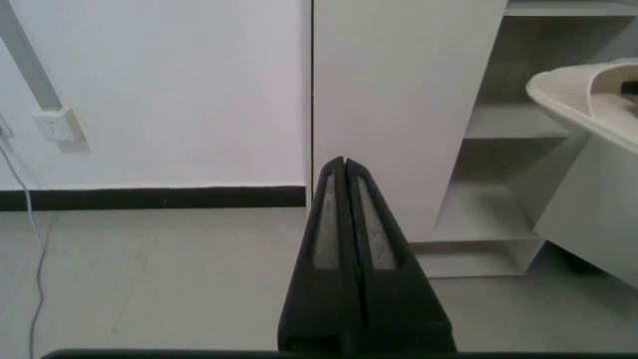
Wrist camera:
The estimated distance from the surface at [553, 167] to the cabinet near [399, 110] is 0.430 meters.
The distance of the surface at [333, 136] from the surface at [382, 83] is about 0.119 meters.
The Euclidean distance from the surface at [391, 161] to the surface at [617, 249] measures 0.502 meters.
Looking through the camera, the cabinet near [399, 110] is about 0.547 meters away.
In this photo, of the surface at [617, 249] and the surface at [382, 83], the one closer to the camera is the surface at [382, 83].
